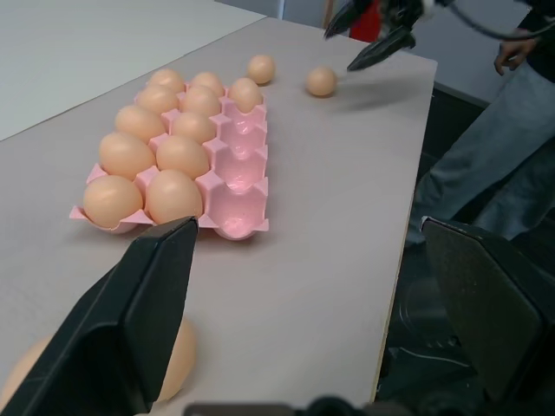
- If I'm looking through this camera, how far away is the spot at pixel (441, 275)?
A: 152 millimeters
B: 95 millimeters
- B: 95 millimeters
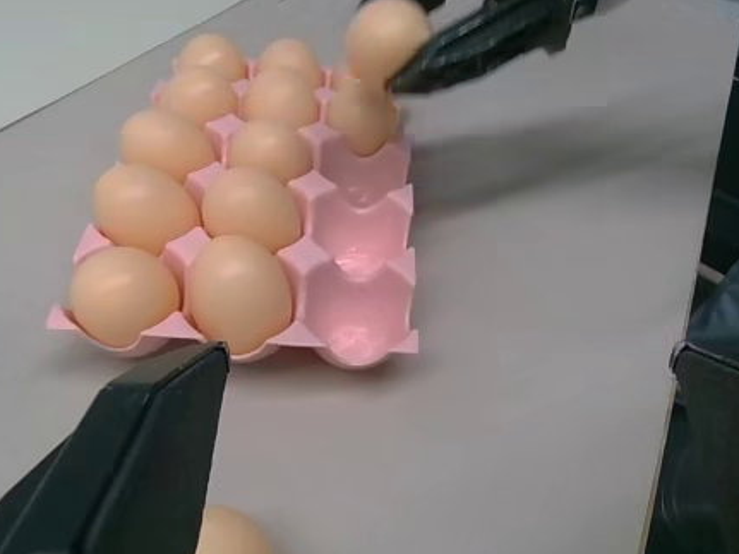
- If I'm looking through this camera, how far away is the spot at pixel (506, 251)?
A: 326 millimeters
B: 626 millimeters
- A: 326 millimeters
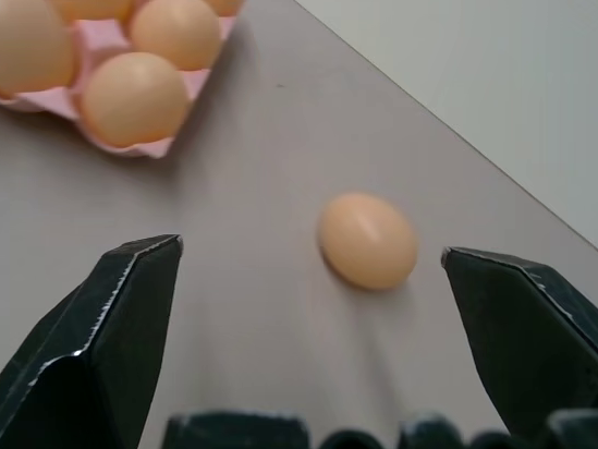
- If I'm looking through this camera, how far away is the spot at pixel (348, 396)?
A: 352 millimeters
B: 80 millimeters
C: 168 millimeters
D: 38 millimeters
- C: 168 millimeters
